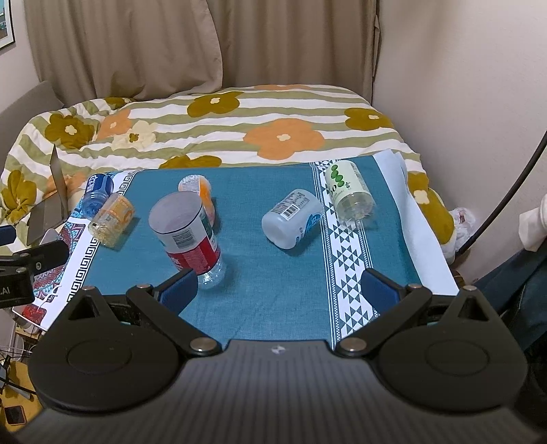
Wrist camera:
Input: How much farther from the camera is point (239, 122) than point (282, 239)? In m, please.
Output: Something like 0.643 metres.
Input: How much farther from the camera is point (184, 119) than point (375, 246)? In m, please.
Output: Something like 0.687 metres.
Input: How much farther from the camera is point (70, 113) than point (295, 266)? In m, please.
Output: Something like 0.671 metres.
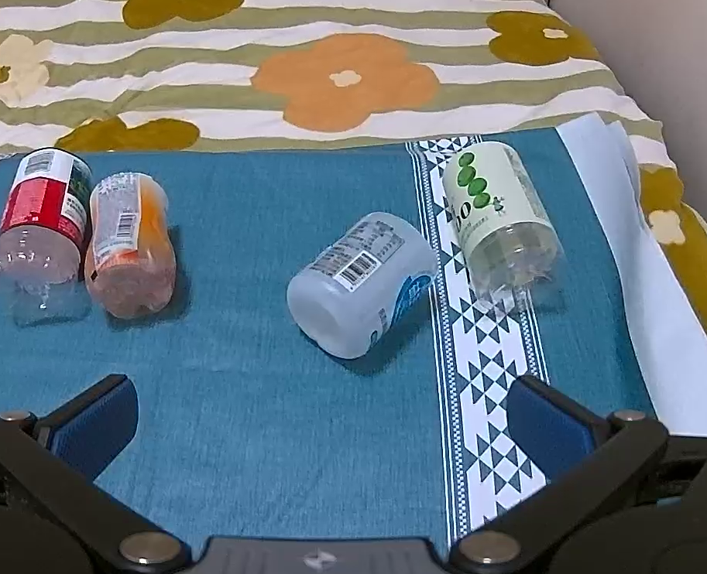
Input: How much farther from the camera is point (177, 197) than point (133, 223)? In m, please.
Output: Something like 0.096 metres.
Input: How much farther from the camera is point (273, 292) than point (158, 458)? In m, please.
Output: Something like 0.075 metres.
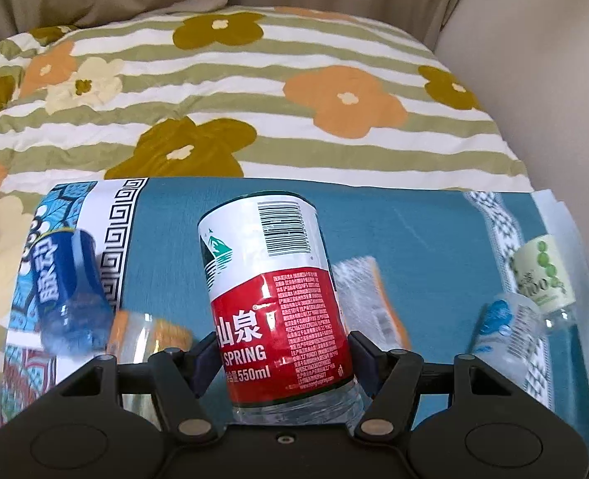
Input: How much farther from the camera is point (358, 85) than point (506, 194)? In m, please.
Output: Something like 0.319 metres.
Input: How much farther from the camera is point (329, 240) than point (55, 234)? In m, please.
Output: Something like 0.100 metres.
